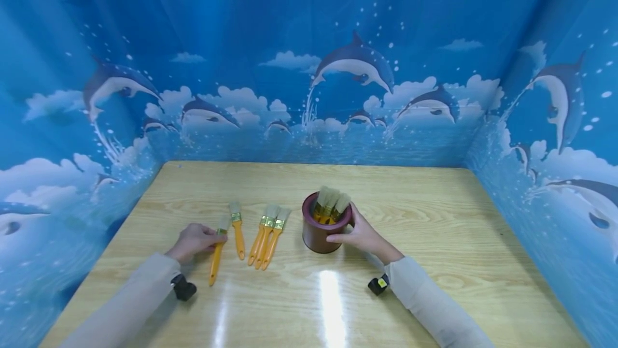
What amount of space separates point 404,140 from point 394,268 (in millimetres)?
406

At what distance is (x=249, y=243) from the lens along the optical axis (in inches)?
21.55

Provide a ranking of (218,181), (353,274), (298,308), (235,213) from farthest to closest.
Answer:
(218,181) → (235,213) → (353,274) → (298,308)

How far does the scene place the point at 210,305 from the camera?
45.7 cm

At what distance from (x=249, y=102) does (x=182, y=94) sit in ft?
0.542

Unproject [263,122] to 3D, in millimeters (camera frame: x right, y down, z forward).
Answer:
(-129, -159, 640)

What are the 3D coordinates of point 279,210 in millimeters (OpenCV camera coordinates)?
(-79, 107, 607)

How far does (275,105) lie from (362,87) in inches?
8.81

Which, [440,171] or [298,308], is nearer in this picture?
[298,308]

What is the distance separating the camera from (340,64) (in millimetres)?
505

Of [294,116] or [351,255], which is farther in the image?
[294,116]

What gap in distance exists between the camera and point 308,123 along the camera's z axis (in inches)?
24.56

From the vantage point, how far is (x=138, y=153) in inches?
24.44

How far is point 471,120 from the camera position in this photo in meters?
0.613

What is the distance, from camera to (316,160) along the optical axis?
2.399 feet

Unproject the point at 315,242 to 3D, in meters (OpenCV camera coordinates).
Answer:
(0.014, 0.174, 0.530)

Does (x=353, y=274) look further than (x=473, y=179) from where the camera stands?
No

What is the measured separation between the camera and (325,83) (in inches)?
21.13

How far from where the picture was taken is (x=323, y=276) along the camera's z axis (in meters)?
0.503

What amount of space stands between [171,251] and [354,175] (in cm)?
52.3

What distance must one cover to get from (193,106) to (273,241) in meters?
0.432

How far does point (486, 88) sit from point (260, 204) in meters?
0.648

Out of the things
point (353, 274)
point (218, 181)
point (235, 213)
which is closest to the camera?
point (353, 274)
